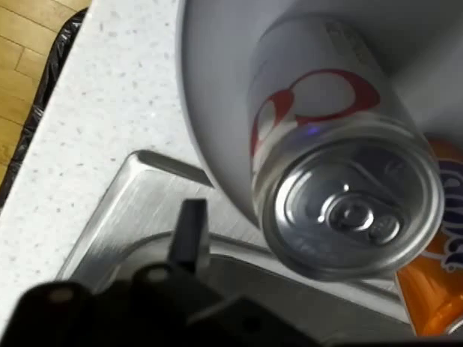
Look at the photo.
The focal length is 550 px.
Compute the depth of the silver can at pixel 346,183 in camera coordinates. About 154 mm
Tell me the width of the silver can at pixel 346,183 in the real world. About 53 mm
